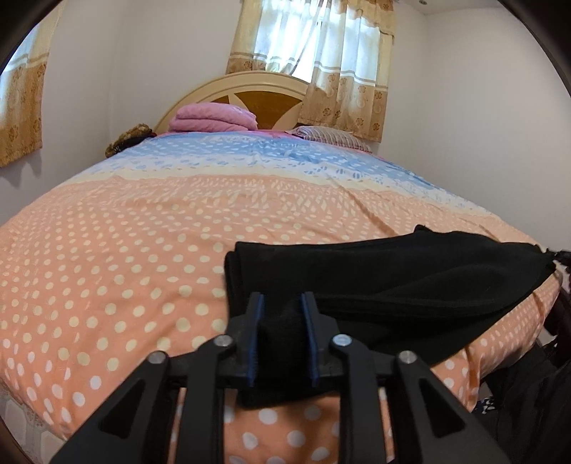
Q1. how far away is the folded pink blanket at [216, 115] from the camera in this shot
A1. 120.8 cm

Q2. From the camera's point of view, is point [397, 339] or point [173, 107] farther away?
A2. point [173, 107]

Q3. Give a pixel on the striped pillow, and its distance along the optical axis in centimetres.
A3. [332, 137], 150.6 cm

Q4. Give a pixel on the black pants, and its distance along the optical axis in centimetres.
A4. [393, 271], 17.1 cm

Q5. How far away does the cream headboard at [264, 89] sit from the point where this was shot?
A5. 148.0 cm

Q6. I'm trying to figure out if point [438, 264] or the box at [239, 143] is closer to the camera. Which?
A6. No box in view, so I can't say.

